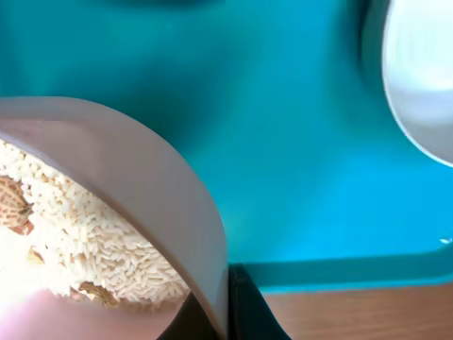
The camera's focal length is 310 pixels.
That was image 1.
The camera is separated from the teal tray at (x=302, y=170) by 18.9 cm.
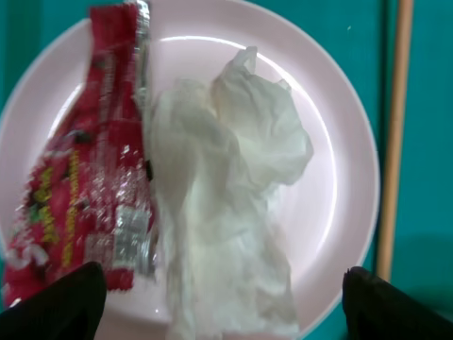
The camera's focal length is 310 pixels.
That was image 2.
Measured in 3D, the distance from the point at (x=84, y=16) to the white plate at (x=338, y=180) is 15.9 cm.
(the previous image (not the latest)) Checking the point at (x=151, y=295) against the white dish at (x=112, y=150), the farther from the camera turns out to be the point at (x=151, y=295).
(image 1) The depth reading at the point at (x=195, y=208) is 9.1 cm.
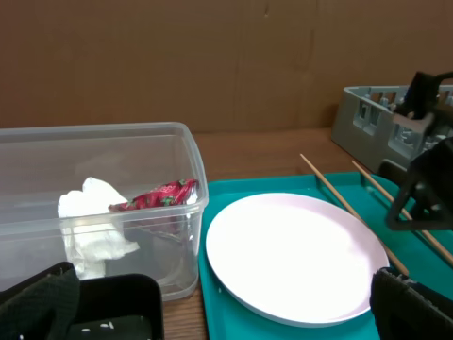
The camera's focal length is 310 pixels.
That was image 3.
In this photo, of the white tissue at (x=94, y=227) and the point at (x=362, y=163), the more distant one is the point at (x=362, y=163).
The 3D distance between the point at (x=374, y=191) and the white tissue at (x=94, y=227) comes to 39.0 cm.
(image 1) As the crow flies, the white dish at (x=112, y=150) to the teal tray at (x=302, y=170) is 13.4 cm.
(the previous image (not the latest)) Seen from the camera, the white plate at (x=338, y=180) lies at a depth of 16.6 cm.
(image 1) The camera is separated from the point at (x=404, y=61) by 16.2 cm.
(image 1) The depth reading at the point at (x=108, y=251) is 12.3 cm.
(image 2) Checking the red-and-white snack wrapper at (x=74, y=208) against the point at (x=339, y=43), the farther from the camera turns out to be the point at (x=339, y=43).
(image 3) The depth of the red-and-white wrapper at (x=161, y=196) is 27.4 cm.
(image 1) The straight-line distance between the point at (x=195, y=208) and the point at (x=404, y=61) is 14.3 cm.
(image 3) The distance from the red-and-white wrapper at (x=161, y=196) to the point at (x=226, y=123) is 38.1 cm.
